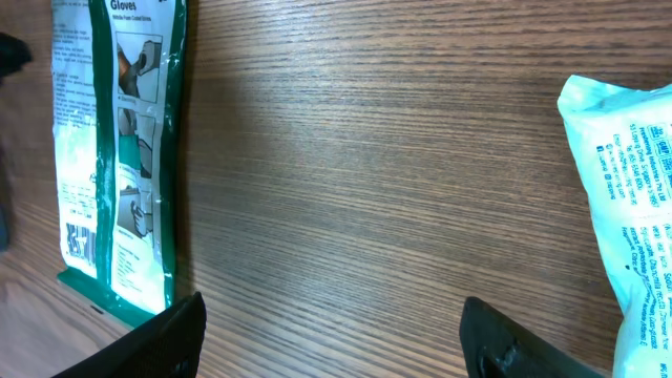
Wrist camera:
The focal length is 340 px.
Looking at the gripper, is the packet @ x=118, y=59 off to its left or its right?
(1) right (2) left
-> (2)
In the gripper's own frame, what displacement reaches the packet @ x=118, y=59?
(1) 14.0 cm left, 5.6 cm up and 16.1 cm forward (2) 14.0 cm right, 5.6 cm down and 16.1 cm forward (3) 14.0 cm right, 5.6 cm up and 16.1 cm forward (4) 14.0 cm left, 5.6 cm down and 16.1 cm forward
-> (1)
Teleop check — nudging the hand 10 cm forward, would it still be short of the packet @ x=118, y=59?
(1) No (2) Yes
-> (2)
